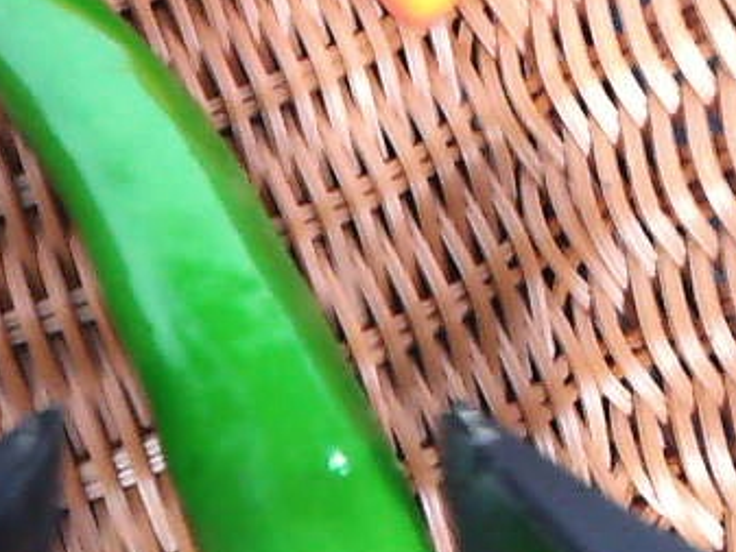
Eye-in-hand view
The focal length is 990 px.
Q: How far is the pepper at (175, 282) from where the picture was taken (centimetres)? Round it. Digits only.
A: 13
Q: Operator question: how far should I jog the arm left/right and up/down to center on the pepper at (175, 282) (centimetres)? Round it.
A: 1 left, then 2 up
